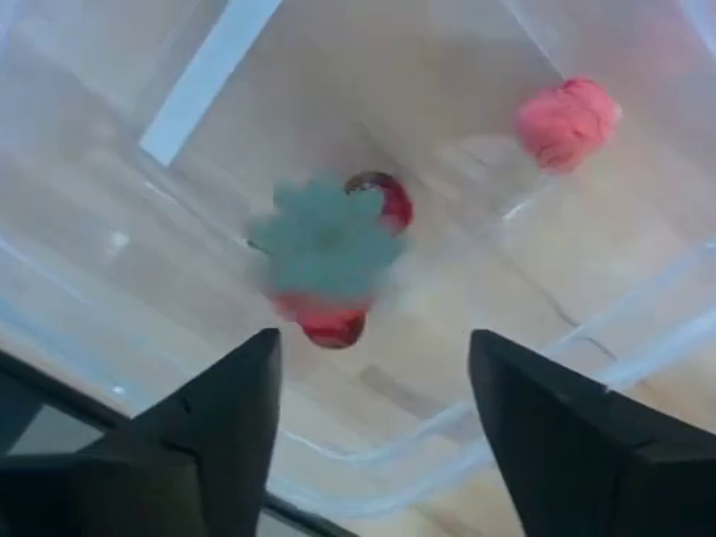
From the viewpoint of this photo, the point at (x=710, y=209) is 17.4 cm away.
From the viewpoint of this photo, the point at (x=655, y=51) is 15.0 cm away.
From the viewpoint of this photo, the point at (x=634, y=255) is 18.4 cm away.
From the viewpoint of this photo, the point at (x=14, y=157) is 17.1 cm away.
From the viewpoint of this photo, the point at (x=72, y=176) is 17.5 cm away.
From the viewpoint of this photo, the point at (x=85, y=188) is 17.7 cm away.
